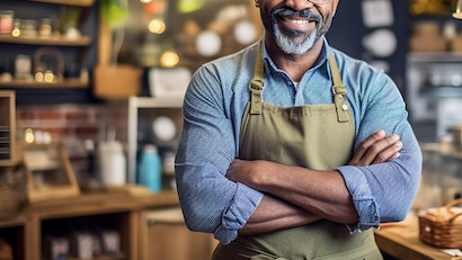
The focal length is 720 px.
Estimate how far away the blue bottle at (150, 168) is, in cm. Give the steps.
Edges: (152, 144), (152, 191)
Physical size ≈ 32.4 cm
Size in pixels = 191 − 144 = 47 px
Depth = focal length × physical size ÷ size in pixels = 720 × 32.4 ÷ 47 = 496.3 cm
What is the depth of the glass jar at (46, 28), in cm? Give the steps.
Edges: (45, 17), (45, 37)
Physical size ≈ 13.0 cm
Size in pixels = 37 − 17 = 20 px
Depth = focal length × physical size ÷ size in pixels = 720 × 13.0 ÷ 20 = 468.0 cm
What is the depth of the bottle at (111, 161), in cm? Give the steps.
Edges: (110, 140), (113, 187)
Physical size ≈ 30.9 cm
Size in pixels = √((113 − 110)² + (187 − 140)²) = 47 px
Depth = focal length × physical size ÷ size in pixels = 720 × 30.9 ÷ 47 = 473.4 cm
